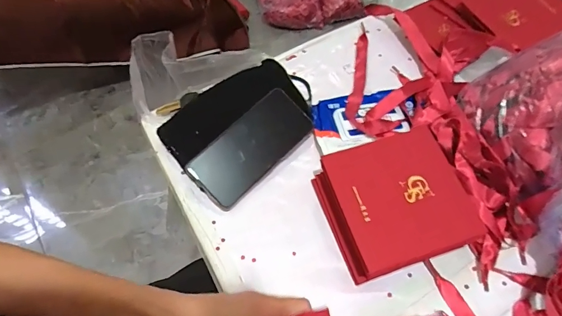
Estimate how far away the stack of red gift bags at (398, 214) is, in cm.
44.4
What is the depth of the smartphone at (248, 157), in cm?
49.4
